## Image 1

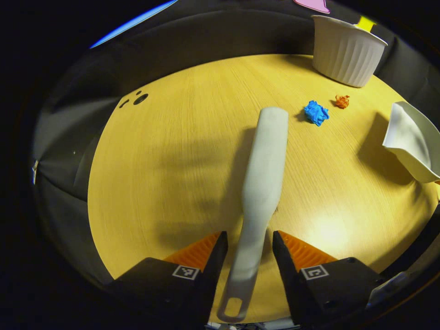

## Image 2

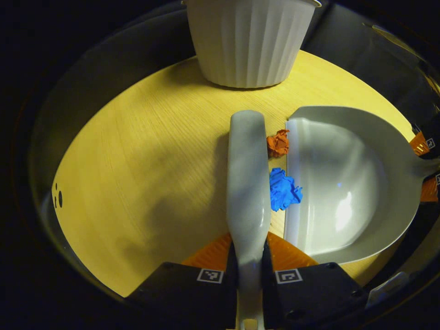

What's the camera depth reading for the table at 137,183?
roughly 20.8 cm
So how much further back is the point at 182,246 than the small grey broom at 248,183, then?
roughly 5.4 cm
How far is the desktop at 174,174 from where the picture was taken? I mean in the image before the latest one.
roughly 20.1 cm
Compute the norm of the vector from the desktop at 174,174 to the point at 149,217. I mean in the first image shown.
roughly 8.2 cm
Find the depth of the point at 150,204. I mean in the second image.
roughly 19.3 cm
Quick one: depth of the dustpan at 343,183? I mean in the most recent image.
roughly 15.9 cm
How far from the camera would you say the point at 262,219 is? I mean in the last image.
roughly 10.1 cm
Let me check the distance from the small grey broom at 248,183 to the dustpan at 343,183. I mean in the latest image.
roughly 16.8 cm
